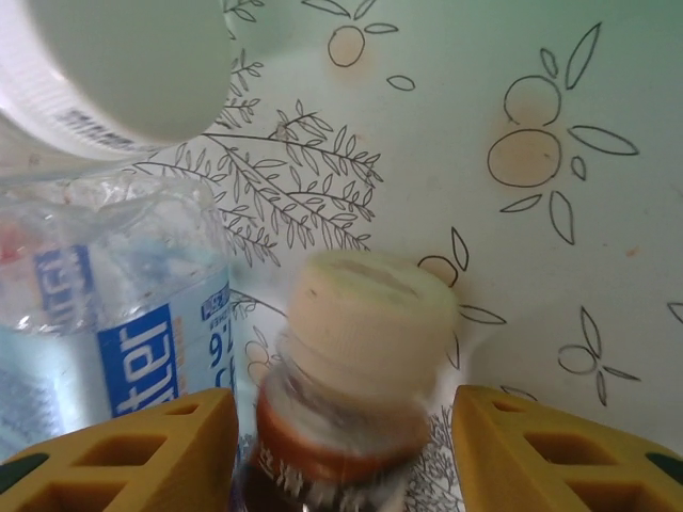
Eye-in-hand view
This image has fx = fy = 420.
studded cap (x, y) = not in the image
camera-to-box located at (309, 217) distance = not visible
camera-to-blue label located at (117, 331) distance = 82 millimetres
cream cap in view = yes
